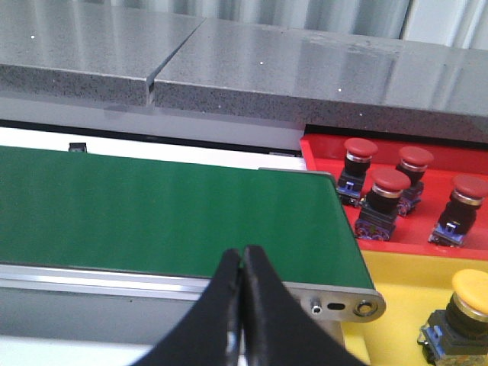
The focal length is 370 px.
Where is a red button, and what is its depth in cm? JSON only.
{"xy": [358, 146], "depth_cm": 42.6}
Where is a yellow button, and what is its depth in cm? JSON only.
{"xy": [470, 282], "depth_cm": 25.1}
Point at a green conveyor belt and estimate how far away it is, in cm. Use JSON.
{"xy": [77, 210], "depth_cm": 29.2}
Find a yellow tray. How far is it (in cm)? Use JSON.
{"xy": [414, 282], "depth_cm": 34.8}
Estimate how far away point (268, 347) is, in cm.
6.5
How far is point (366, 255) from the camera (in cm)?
34.3
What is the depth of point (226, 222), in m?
0.30
